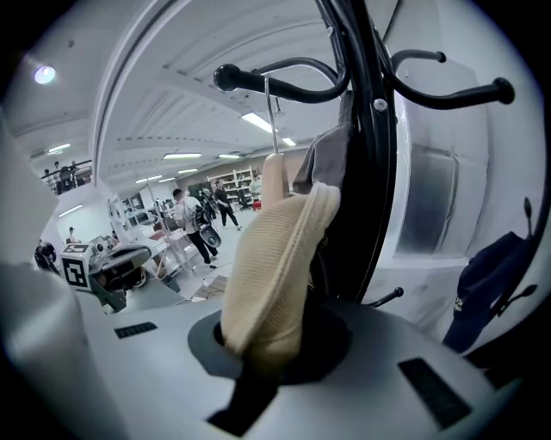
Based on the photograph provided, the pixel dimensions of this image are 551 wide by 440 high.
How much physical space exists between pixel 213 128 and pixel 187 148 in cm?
99.2

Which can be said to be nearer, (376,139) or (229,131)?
(376,139)

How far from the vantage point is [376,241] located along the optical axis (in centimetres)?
11.4

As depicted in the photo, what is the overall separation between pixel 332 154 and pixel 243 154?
4759mm

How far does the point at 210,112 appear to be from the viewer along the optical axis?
1818 mm

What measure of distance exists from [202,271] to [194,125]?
305.9cm

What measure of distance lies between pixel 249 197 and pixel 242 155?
1495mm

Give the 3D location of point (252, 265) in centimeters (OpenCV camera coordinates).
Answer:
(-1.3, 2.5, 6.9)

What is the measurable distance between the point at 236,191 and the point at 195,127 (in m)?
2.589

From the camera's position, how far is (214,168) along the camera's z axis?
4226 millimetres

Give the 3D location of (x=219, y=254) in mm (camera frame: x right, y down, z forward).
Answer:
(-1299, 797, 2788)

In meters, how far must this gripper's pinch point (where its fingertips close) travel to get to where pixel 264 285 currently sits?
0.046

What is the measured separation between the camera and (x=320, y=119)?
2834 mm

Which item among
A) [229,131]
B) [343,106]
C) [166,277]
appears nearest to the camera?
[343,106]

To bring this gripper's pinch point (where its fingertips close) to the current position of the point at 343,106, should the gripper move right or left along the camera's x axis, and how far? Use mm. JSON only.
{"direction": "right", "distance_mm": 69}

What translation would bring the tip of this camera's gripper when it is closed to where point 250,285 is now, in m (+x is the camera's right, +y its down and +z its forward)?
(-0.007, -0.017, -0.041)

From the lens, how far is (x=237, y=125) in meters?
2.747

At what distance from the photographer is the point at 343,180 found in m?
0.115

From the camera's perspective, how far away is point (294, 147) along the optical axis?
13.206 feet

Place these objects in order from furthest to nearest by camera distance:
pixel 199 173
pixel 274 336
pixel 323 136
pixel 199 173
pixel 323 136
pixel 274 336

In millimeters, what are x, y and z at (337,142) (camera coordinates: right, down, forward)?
(55, -70, 100)

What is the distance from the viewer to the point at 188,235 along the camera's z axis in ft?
7.566

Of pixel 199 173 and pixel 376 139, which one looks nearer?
pixel 376 139

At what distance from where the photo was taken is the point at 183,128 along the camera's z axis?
2108 millimetres

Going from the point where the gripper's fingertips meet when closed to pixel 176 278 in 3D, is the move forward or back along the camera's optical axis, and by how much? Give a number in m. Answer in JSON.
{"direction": "forward", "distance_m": 1.963}

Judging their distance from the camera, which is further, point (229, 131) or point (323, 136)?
point (229, 131)

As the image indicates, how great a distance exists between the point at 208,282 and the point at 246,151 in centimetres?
404.6
